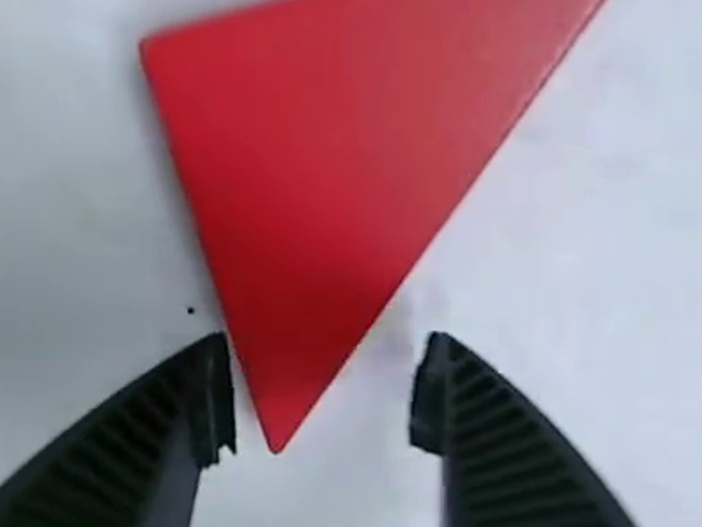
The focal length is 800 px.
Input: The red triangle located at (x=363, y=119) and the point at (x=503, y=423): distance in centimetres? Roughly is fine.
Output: around 4 centimeters
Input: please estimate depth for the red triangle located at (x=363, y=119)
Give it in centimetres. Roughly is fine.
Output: around 11 centimeters
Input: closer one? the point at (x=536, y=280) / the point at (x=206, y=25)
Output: the point at (x=206, y=25)
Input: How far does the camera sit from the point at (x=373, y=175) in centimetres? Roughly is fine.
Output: around 11 centimeters
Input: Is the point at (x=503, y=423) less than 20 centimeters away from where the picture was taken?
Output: yes
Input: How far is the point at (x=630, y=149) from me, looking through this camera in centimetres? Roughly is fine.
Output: around 12 centimeters
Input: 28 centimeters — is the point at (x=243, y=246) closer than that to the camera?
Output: yes
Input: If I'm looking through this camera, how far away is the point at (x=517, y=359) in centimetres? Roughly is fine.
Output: around 13 centimeters
